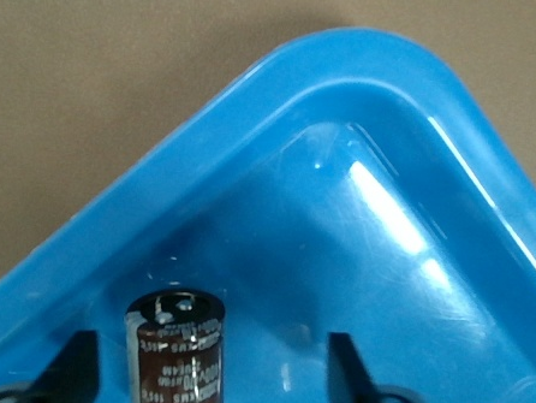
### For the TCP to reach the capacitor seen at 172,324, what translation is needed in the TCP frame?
left by 0.9cm / up by 2.6cm / back by 2.9cm

